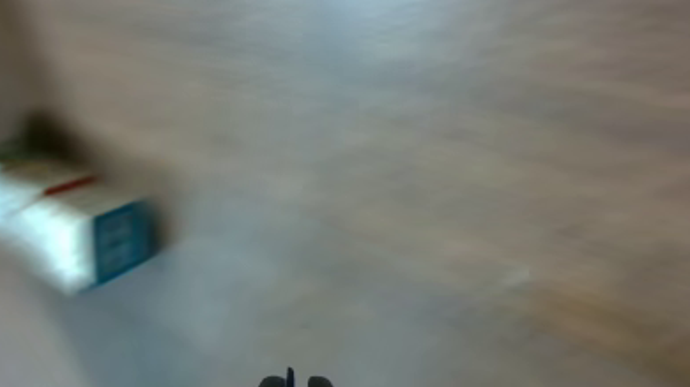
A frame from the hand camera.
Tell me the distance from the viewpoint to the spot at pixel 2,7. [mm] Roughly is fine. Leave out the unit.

241

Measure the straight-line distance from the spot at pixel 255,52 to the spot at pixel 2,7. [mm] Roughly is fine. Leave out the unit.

143

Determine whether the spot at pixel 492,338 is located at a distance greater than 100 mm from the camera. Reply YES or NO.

YES.

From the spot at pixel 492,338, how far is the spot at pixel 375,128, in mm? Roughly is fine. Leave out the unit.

68

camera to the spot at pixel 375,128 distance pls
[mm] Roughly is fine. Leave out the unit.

166

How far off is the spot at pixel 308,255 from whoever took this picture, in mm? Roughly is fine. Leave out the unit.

192

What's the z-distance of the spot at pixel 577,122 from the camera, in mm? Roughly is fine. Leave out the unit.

139

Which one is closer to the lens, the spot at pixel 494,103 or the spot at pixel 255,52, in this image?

spot at pixel 494,103

